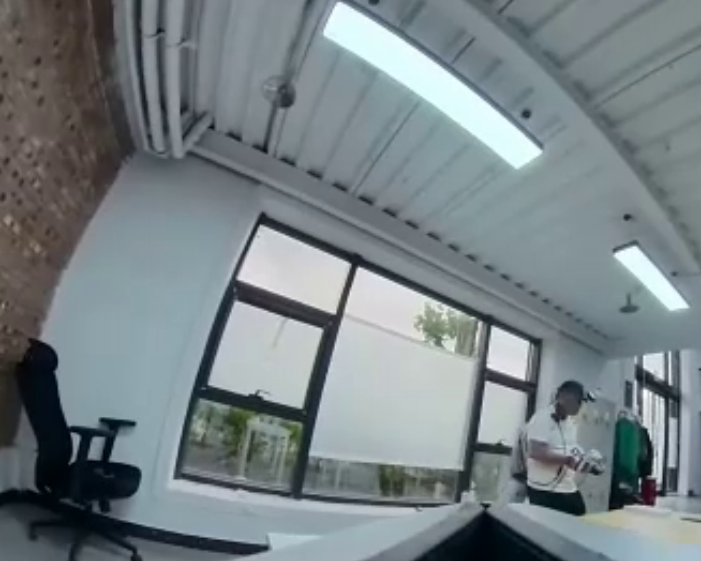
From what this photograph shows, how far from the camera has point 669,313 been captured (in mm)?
2529

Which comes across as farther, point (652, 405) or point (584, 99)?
point (652, 405)

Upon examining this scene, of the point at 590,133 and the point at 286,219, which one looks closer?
the point at 590,133

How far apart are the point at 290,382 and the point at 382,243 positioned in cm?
139.9

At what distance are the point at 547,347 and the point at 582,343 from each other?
2.061 feet

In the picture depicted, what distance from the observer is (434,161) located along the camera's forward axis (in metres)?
2.206

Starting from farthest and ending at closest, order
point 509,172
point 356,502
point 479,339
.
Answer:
1. point 479,339
2. point 356,502
3. point 509,172

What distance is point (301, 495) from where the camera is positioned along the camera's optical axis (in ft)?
7.500

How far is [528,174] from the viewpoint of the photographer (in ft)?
6.368

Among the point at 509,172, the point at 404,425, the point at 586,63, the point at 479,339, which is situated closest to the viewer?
the point at 586,63

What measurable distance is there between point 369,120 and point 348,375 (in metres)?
1.937

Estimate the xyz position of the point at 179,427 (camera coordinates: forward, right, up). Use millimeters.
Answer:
(2109, -1218, -918)

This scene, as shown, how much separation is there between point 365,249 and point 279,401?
4.788 ft

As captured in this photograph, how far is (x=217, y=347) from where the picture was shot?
8.286 feet

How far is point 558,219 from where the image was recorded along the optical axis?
215.2 centimetres

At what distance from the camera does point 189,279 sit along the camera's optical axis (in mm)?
2404

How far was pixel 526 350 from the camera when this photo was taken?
11.511 ft

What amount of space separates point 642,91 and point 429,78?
3.524 feet

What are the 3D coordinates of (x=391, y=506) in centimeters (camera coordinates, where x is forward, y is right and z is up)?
(241.2, 22.8, -194.4)

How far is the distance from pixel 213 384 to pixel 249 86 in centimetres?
204.6

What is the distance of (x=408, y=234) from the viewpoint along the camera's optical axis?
9.483 ft

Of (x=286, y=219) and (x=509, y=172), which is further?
(x=286, y=219)

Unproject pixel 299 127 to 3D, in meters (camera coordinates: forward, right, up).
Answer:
(2.353, -0.399, 1.070)
